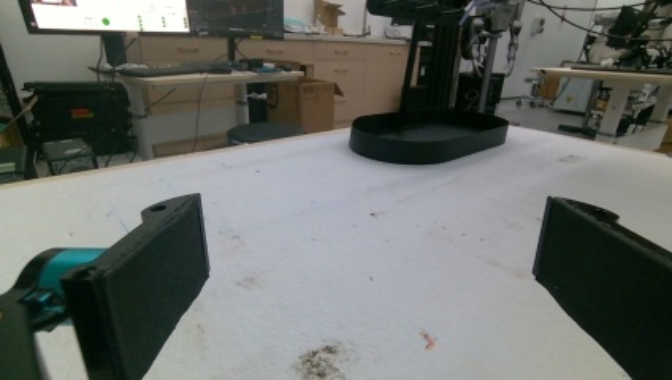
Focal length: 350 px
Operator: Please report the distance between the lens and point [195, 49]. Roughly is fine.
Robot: Around 7 ft
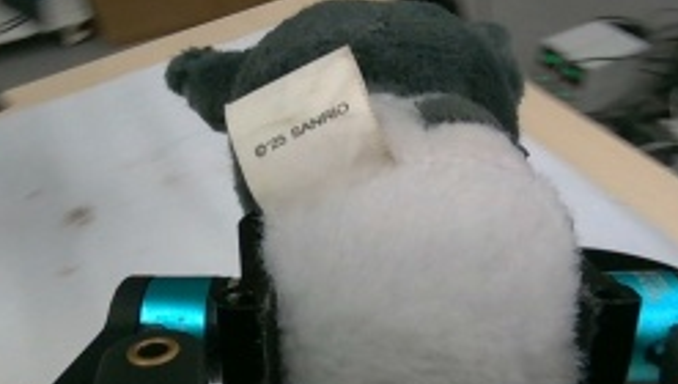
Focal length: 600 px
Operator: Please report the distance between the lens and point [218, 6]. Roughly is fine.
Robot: Around 7 ft
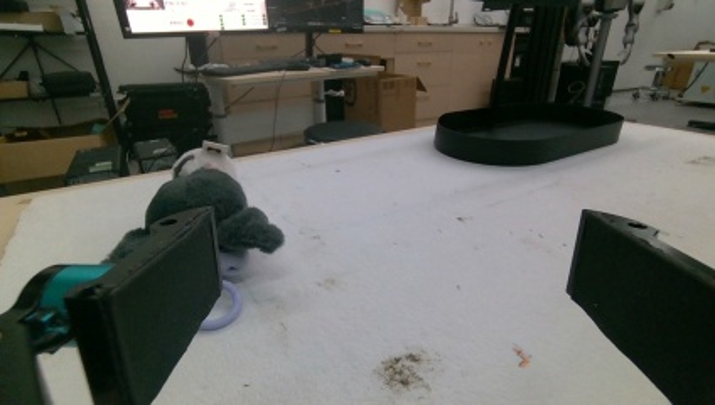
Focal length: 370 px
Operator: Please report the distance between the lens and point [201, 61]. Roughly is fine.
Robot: Around 5 ft
